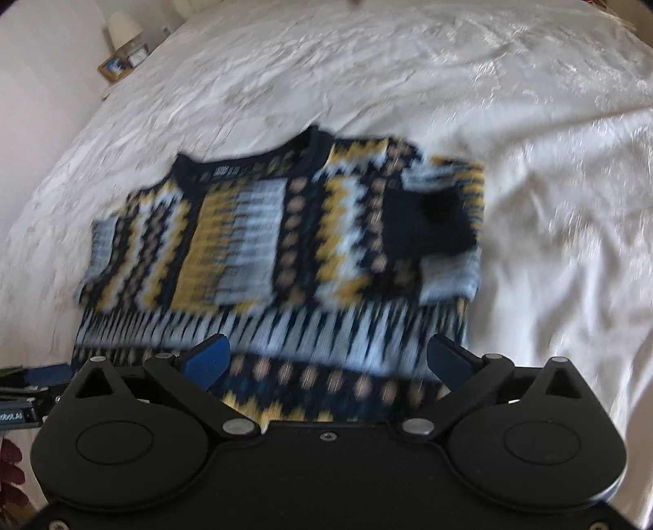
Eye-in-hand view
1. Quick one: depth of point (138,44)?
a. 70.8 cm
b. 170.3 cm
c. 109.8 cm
c
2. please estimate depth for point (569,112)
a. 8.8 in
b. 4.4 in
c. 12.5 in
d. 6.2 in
a
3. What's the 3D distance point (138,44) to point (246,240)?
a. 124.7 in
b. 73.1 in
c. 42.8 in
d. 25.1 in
b
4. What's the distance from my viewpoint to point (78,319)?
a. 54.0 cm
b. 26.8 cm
b
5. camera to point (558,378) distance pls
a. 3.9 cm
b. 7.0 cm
b
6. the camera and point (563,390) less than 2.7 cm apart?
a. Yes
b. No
b
